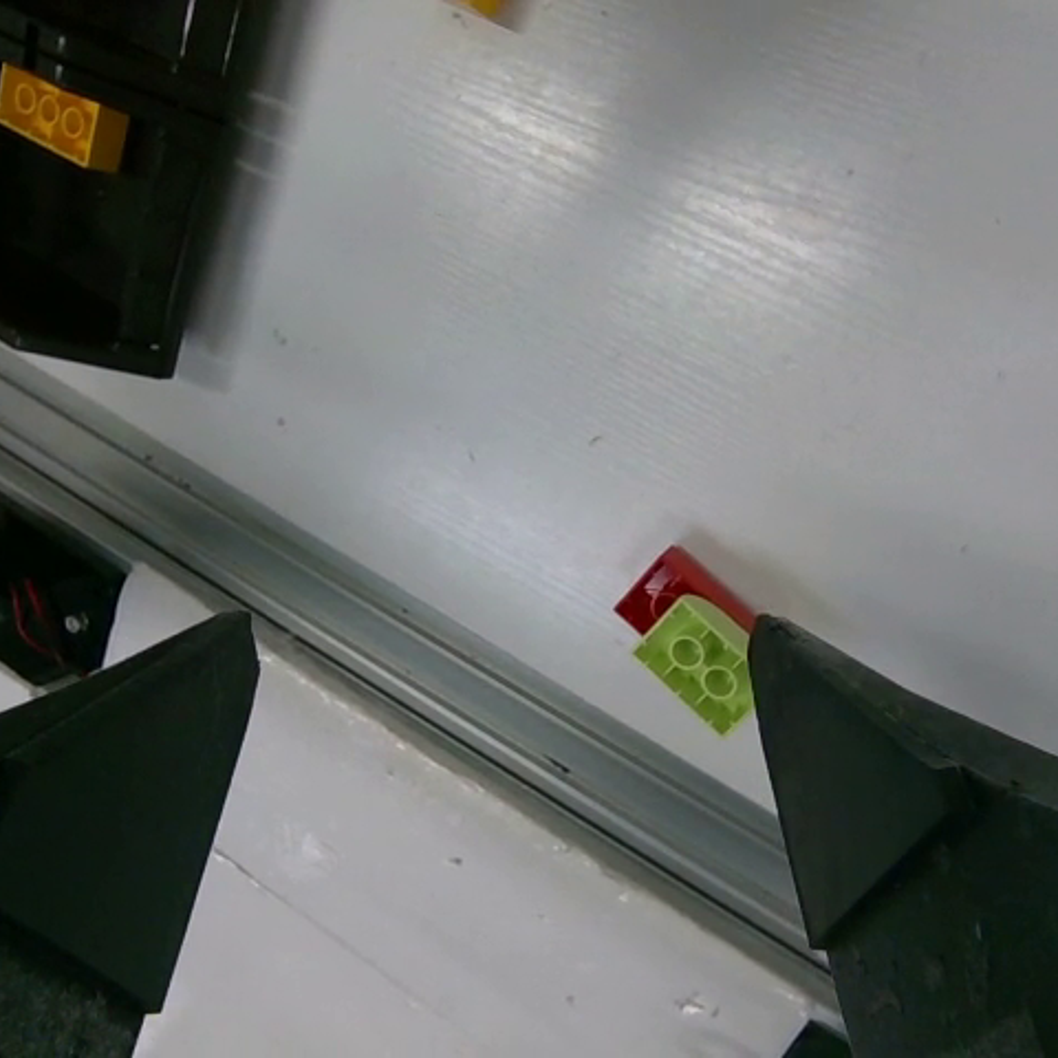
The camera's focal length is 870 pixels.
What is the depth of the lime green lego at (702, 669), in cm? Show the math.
Physical size ≈ 3.5 cm
Edge pixels: (678, 696), (740, 627)
Size in the image = √((740 − 678)² + (696 − 627)²) = 93 px
Distance = focal length × physical size ÷ size in the image = 870 × 3.5 ÷ 93 = 32.7 cm
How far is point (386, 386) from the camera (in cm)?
39.5
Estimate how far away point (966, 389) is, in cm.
30.3
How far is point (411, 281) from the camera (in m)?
0.378
